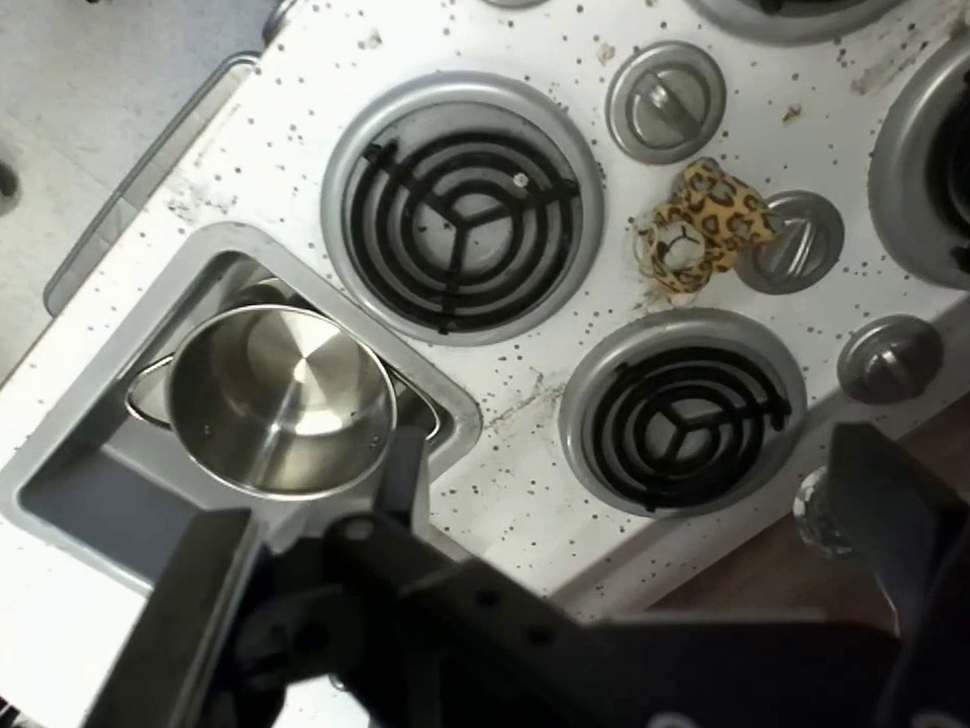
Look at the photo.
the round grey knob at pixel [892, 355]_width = 5 centimeters
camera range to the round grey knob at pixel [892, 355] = 39 centimeters
